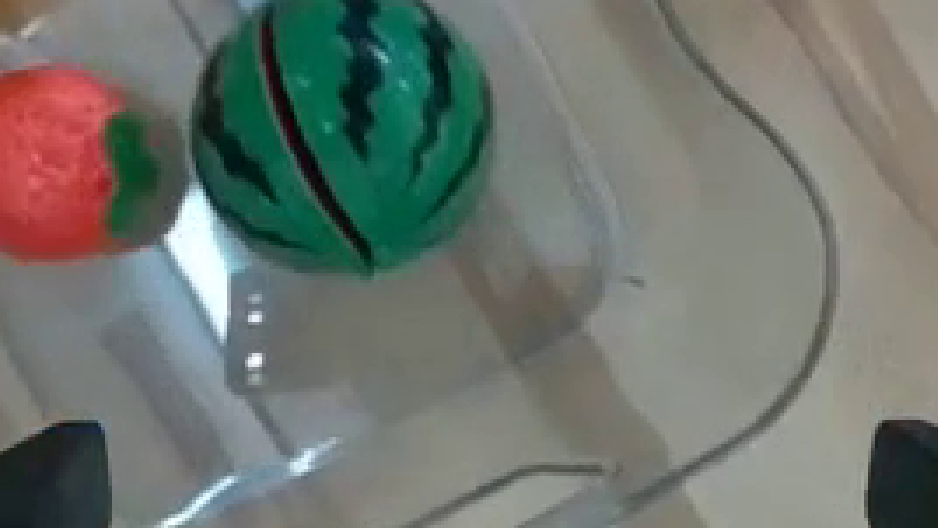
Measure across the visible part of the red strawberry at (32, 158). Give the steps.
Real span ≈ 4.0 cm
Edges: (6, 74), (64, 261)
Apparent span = √((64 - 6)² + (261 - 74)²) = 196 px
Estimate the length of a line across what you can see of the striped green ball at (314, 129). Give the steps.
Real span ≈ 5.8 cm
Edges: (194, 129), (491, 129)
Apparent span = 491 - 194 = 297 px
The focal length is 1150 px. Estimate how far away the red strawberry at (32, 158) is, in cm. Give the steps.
Depth = focal length × real span / apparent span = 1150 × 4.0 / 196 = 23.5 cm
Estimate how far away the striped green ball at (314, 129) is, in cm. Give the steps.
Depth = focal length × real span / apparent span = 1150 × 5.8 / 297 = 22.5 cm
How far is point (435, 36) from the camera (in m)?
0.222
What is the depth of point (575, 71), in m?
0.276
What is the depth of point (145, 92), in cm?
27.5
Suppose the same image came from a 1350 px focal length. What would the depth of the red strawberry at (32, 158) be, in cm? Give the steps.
Depth = focal length × real span / apparent span = 1350 × 4.0 / 196 = 27.6 cm
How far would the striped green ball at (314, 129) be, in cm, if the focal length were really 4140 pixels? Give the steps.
Depth = focal length × real span / apparent span = 4140 × 5.8 / 297 = 80.8 cm
